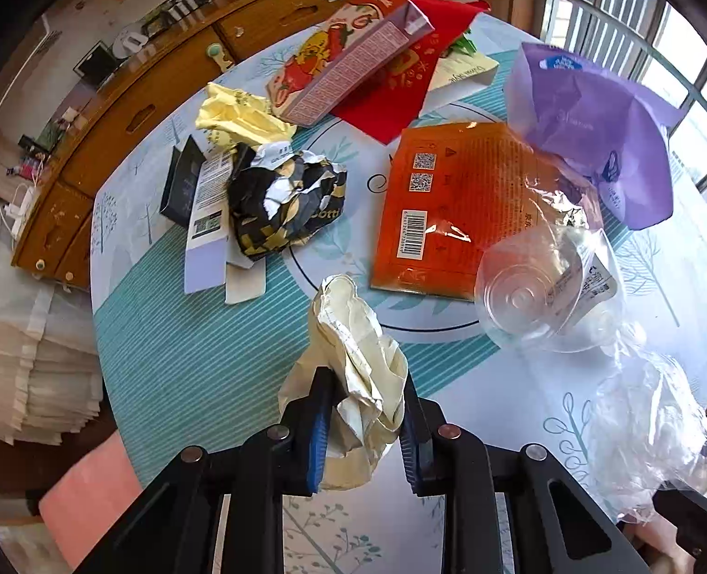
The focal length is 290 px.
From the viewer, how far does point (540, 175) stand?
0.14 metres

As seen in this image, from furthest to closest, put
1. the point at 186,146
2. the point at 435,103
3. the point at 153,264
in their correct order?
1. the point at 153,264
2. the point at 435,103
3. the point at 186,146

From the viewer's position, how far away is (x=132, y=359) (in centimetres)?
21.2

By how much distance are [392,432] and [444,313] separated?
0.292ft

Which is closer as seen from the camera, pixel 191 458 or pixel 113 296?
pixel 191 458

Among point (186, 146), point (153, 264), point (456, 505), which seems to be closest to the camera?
point (456, 505)

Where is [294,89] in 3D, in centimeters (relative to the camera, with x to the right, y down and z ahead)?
(-4.7, -15.6, 18.5)

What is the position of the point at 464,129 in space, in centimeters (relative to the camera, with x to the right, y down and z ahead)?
(7.2, -10.6, 16.1)

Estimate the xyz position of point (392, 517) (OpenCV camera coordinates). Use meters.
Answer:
(0.023, 0.142, 0.135)

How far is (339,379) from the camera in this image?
4.01 inches

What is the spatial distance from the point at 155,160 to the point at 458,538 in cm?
43.6

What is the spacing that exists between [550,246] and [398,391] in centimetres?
8.5

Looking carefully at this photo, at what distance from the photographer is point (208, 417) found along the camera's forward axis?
0.18m

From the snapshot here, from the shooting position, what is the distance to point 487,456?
63 millimetres

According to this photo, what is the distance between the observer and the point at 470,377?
15.0 cm

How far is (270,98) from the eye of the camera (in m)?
0.20

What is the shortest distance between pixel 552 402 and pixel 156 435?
1.008 feet

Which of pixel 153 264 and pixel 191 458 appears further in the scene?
pixel 153 264

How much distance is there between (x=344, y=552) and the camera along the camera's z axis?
0.436 feet

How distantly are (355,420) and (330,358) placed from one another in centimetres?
2.5

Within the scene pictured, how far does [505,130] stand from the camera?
0.475ft

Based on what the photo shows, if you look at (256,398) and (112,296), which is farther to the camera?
(112,296)

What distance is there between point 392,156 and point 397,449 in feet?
0.66
